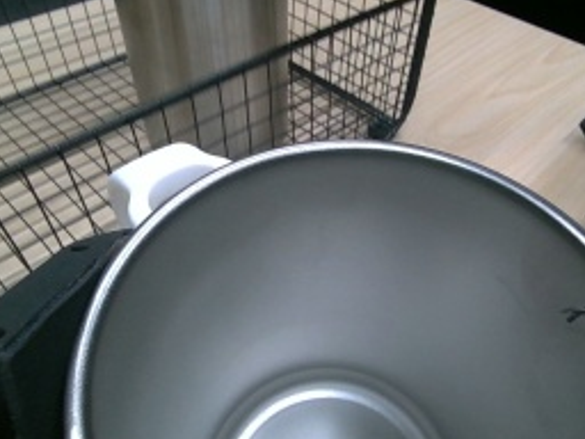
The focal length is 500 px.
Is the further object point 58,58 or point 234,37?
point 58,58

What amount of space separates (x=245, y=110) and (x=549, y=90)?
0.26 metres

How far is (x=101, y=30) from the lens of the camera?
1.405ft

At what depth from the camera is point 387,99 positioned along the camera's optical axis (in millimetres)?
366

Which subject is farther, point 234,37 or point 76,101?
point 76,101

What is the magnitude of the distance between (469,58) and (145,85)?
0.28 meters

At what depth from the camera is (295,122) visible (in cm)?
34.1

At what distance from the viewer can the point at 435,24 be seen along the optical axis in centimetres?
45.4

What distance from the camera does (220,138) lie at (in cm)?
27.6

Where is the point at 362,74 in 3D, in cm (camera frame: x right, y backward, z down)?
(5.5, -38.6, -11.3)

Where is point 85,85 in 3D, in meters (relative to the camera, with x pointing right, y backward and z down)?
(-0.149, -0.369, -0.097)

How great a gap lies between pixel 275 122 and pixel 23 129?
0.17m

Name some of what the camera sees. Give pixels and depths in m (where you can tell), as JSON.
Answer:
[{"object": "stainless steel cup", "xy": [385, 332]}, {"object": "black wire basket", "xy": [7, 170]}, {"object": "upright steel tumbler", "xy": [202, 33], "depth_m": 0.228}, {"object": "white handle", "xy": [156, 179]}]

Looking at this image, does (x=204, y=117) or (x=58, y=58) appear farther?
(x=58, y=58)

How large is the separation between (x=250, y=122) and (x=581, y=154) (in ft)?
0.75

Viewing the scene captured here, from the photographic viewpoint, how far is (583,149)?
332mm

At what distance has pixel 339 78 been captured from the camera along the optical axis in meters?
0.39

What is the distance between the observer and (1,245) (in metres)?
0.27
